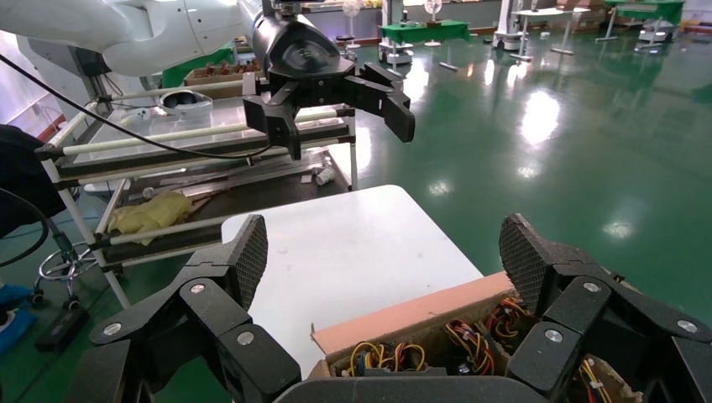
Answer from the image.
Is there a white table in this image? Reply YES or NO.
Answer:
YES
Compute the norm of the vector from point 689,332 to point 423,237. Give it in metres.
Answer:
0.972
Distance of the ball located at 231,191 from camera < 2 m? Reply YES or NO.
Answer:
no ball in this image
